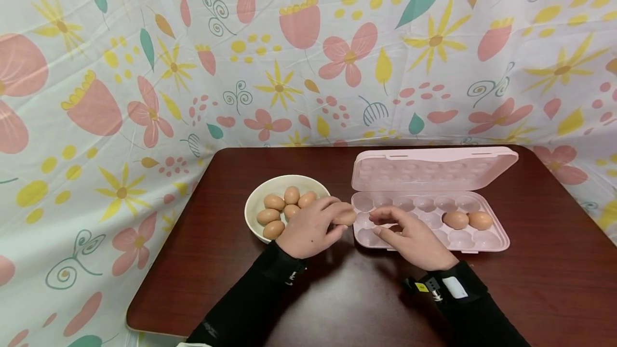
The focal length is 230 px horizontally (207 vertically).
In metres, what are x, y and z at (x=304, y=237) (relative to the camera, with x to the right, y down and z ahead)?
(0.007, 0.120, 0.383)

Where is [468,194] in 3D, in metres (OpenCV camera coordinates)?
(0.400, 0.057, 0.545)

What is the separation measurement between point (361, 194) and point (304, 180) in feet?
0.50

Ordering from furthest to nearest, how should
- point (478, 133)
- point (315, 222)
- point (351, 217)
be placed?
point (478, 133), point (351, 217), point (315, 222)

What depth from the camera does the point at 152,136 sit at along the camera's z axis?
47.9 cm

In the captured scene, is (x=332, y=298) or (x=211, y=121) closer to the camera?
(x=332, y=298)

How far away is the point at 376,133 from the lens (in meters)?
0.70

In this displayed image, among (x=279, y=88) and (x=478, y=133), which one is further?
(x=478, y=133)

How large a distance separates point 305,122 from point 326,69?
0.19 m

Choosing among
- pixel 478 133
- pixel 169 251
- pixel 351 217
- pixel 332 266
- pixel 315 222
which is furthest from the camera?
pixel 478 133

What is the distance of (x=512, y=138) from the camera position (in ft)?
2.24

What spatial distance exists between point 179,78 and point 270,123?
0.889ft

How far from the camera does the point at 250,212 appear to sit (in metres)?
0.56

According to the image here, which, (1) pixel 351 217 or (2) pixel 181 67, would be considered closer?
(1) pixel 351 217

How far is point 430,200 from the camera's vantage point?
22.14 inches

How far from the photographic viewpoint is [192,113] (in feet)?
2.15

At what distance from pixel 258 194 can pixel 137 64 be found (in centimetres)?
38.6

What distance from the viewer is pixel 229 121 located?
0.74 meters

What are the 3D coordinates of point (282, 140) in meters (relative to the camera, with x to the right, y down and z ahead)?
(-0.060, -0.125, 0.784)

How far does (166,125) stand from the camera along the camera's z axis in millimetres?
525

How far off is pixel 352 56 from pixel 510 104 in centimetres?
41.5

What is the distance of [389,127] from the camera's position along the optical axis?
2.198 ft

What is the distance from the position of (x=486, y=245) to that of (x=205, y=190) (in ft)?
2.44
